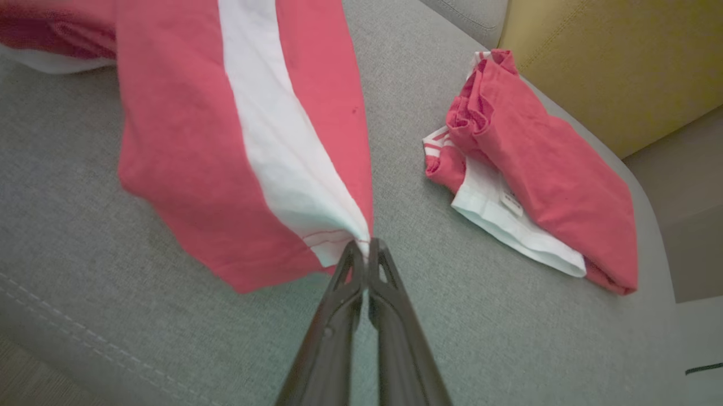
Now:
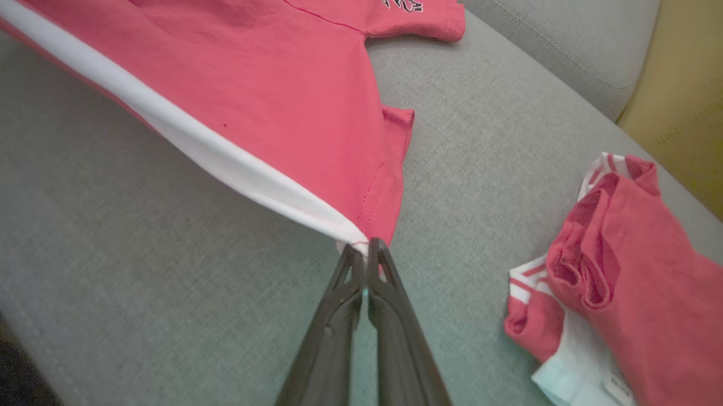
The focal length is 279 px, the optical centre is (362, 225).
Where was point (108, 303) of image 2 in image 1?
[65, 203]
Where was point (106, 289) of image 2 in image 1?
[59, 191]
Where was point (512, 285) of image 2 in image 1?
[426, 148]
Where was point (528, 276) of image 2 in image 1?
[437, 140]
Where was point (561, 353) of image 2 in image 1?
[467, 181]
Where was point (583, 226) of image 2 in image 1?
[468, 98]
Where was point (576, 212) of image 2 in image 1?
[463, 92]
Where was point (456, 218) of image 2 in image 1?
[376, 105]
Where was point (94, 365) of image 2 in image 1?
[62, 262]
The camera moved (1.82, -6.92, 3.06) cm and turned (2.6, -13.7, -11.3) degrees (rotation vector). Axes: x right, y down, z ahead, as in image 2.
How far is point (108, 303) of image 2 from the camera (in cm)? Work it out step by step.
Match in image 1: (65, 203)
Lens distortion: too large to triangulate
Depth by eye ≈ 13.6 cm
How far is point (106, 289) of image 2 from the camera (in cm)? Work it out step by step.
Match in image 1: (59, 191)
Lens distortion: too large to triangulate
Depth by eye ≈ 13.8 cm
